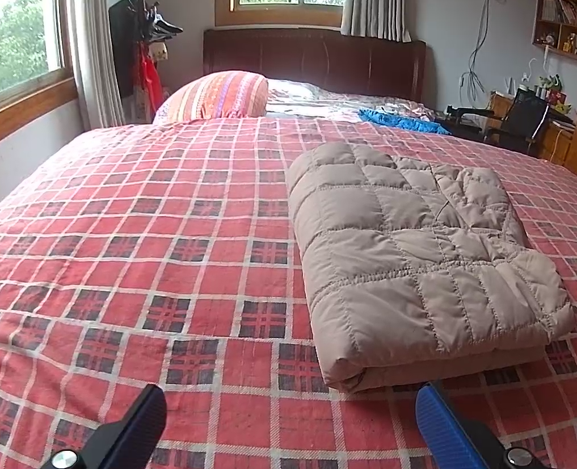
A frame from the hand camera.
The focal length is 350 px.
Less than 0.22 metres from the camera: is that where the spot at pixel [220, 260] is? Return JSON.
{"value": false}
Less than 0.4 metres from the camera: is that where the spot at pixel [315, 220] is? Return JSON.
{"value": true}
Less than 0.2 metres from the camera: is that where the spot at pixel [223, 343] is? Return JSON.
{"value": false}
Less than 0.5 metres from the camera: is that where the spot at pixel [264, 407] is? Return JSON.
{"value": true}
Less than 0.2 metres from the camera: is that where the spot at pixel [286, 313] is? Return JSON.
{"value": false}
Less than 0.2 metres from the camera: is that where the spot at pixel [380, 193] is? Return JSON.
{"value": false}
